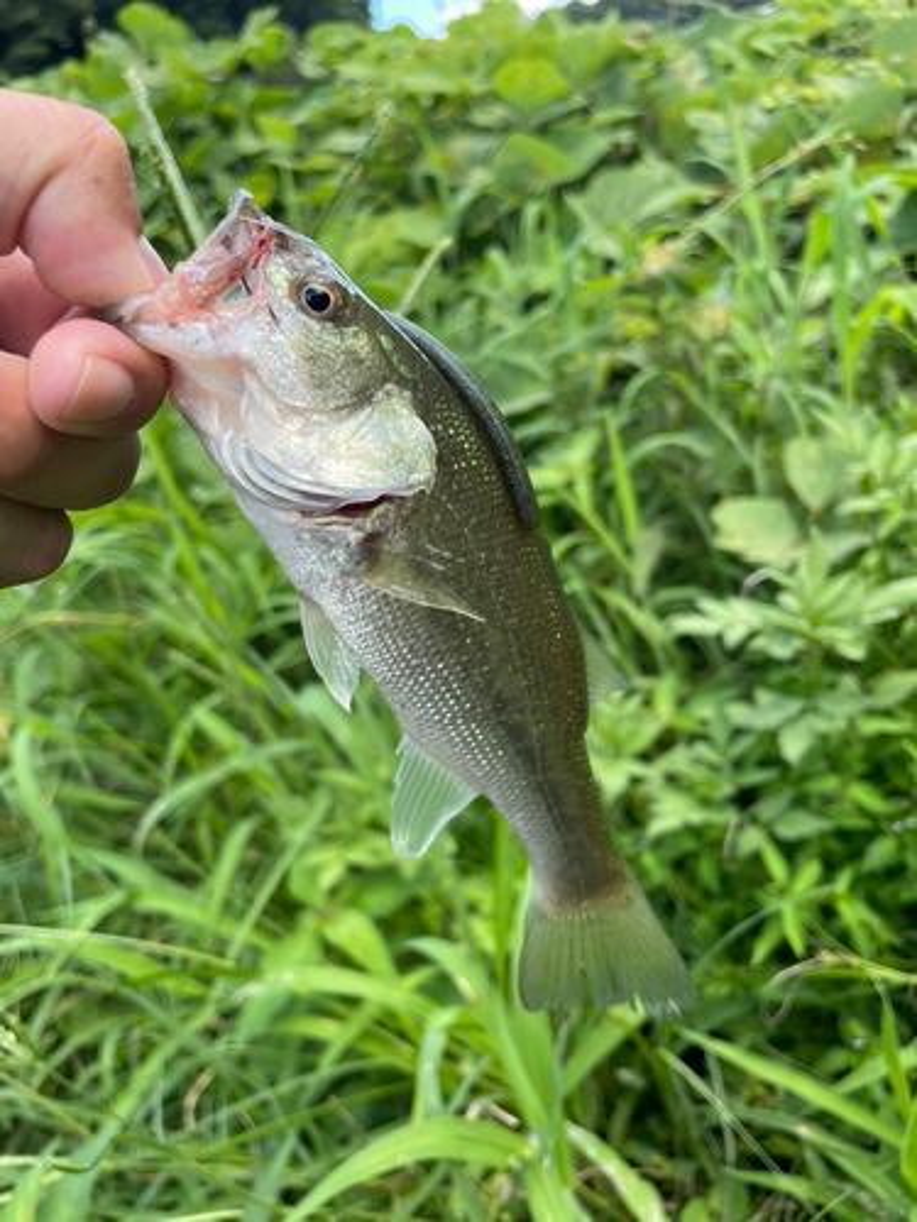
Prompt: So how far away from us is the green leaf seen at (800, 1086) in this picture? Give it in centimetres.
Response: About 37.3 centimetres

